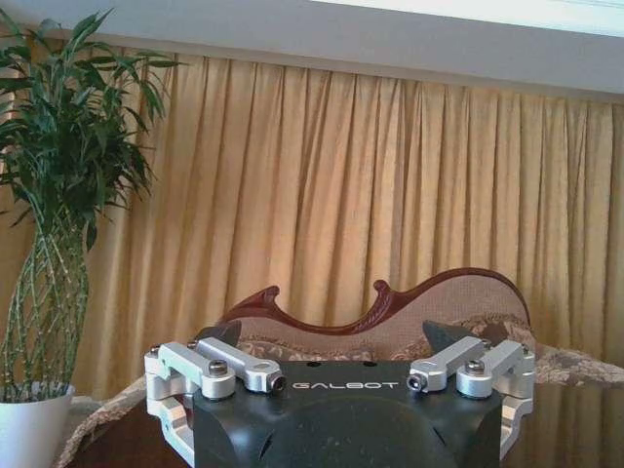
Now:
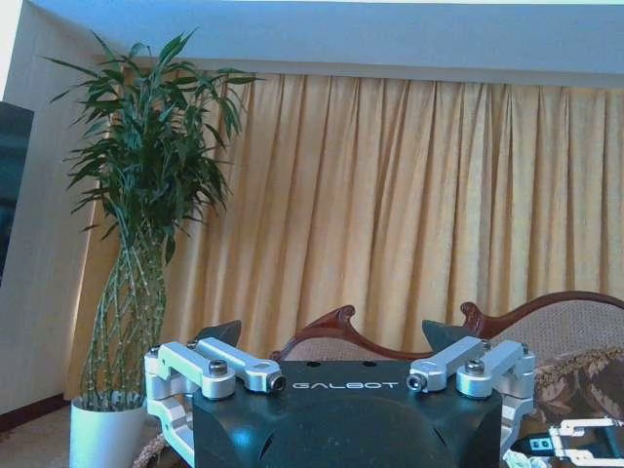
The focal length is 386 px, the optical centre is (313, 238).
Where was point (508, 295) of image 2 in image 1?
[416, 273]
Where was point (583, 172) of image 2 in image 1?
[479, 163]
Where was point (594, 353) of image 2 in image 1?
[476, 319]
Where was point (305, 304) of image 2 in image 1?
[232, 286]
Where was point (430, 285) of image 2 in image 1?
[349, 265]
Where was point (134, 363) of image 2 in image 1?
[55, 352]
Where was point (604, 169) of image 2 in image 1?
[496, 161]
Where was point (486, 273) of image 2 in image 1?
[397, 253]
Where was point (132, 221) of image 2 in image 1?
[48, 207]
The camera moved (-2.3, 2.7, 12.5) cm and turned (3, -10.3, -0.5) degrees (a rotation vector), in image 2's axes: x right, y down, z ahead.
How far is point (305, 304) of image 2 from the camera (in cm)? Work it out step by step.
Match in image 1: (232, 286)
Lens distortion: small
With the camera's turn undone = (232, 286) rotated by (-3, 10.3, 0.5) degrees = (302, 305)
Parallax in x = 302 − 305 = -3 px, too small to triangulate
Depth by eye ≈ 241.1 cm
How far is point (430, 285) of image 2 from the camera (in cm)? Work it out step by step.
Match in image 1: (349, 265)
Lens distortion: small
With the camera's turn undone = (349, 265) rotated by (-3, 10.3, 0.5) degrees = (421, 287)
Parallax in x = 421 − 430 = -9 px, too small to triangulate
Depth by eye ≈ 231.5 cm
